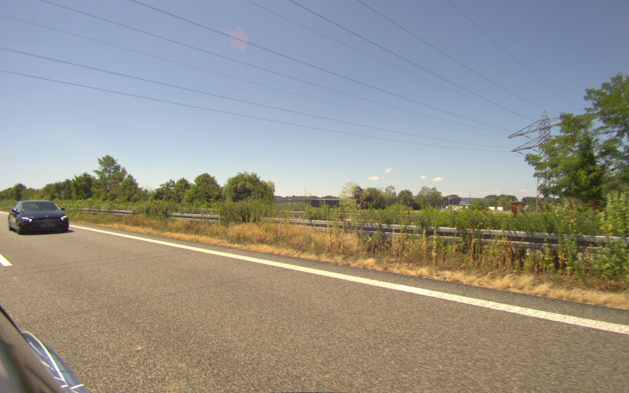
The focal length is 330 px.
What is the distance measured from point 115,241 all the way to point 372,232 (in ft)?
30.2

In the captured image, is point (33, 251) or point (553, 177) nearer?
point (33, 251)

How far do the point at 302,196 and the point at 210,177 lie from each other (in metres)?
50.5

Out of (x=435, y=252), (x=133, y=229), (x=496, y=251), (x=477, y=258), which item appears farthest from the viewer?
(x=133, y=229)

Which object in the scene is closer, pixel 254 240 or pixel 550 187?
pixel 254 240

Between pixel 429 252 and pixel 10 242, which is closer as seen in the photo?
pixel 429 252

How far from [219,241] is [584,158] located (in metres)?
24.9

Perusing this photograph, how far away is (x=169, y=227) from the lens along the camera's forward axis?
13.9 m

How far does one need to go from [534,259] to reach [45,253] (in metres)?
12.2

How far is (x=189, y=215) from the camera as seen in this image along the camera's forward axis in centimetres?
1473

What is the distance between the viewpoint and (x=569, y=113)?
2223cm

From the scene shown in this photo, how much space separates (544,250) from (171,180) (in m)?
68.5

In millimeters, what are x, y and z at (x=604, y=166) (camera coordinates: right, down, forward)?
(19985, -1875, 22155)

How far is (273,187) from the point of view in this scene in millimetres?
49764

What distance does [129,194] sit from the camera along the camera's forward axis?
253 ft

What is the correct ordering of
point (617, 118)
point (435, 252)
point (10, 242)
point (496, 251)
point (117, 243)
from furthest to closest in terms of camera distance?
point (617, 118) → point (10, 242) → point (117, 243) → point (435, 252) → point (496, 251)

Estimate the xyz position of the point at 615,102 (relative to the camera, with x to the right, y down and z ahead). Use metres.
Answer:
(19.18, -5.69, 20.52)

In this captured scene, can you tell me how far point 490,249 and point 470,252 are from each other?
15.8 inches

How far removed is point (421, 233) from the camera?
7.66 meters

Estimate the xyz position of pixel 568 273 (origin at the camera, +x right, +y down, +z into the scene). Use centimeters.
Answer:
(433, 127, 548)

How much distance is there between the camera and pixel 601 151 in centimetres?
2242

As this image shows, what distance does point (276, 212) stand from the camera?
1114 centimetres

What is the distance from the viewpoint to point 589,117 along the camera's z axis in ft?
75.2
